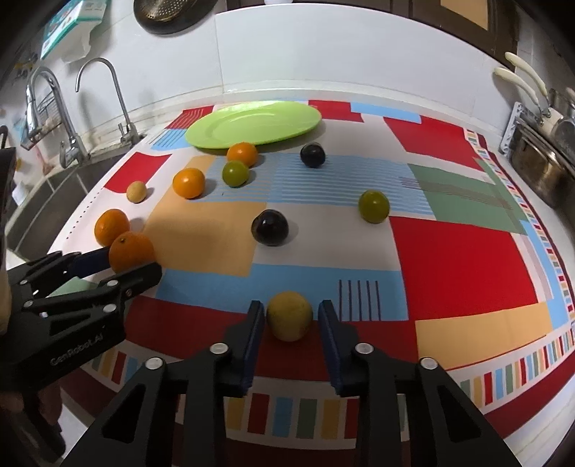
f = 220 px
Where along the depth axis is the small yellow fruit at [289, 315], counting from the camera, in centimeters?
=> 11 cm.
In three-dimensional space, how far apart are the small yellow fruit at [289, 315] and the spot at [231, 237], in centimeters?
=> 9 cm.
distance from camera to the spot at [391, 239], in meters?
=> 0.17 m.
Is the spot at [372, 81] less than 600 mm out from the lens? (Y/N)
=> Y.
